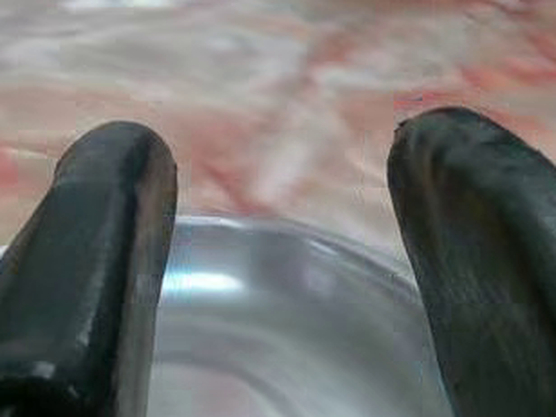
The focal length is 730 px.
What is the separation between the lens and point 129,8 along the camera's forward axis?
611 mm

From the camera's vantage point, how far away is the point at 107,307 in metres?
0.06

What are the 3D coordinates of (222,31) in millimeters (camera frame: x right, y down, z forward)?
(-43, -134, 544)

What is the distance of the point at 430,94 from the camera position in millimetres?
426

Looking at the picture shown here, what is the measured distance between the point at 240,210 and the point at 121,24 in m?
0.32

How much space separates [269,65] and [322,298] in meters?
0.28

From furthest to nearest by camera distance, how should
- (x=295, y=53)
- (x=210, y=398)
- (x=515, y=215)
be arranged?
(x=295, y=53), (x=210, y=398), (x=515, y=215)

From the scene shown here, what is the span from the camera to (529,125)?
38.8 centimetres

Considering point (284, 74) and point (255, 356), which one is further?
point (284, 74)

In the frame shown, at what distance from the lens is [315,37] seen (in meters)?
0.53

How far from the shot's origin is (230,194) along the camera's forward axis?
32.8 centimetres

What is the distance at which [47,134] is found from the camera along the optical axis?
1.296ft

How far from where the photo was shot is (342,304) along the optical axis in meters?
0.23

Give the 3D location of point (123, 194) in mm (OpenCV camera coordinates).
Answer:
(-16, -2, 72)

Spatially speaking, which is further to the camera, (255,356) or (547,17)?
(547,17)

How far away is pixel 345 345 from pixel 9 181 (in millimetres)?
211

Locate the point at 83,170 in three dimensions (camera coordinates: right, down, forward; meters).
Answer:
(-0.021, -0.004, 0.075)

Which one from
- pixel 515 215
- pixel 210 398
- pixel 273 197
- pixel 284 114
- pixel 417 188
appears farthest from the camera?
pixel 284 114

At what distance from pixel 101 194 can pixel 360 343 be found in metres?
0.16

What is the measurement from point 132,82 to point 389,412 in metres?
0.31

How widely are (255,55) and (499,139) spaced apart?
0.42 metres

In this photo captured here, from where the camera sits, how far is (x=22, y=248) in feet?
0.21

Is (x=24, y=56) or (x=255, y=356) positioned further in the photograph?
(x=24, y=56)
